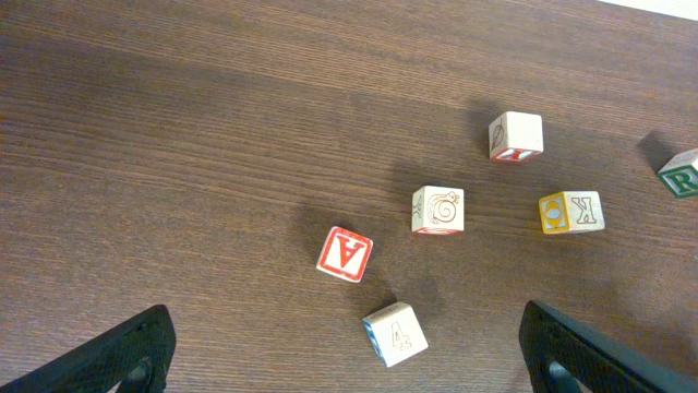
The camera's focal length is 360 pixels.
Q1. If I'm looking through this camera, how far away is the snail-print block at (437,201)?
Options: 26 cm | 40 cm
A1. 26 cm

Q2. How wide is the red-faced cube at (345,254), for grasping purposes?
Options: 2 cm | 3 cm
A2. 3 cm

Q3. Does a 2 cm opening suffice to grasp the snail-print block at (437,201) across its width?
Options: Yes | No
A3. No

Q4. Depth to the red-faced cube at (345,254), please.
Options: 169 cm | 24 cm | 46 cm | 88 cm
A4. 24 cm

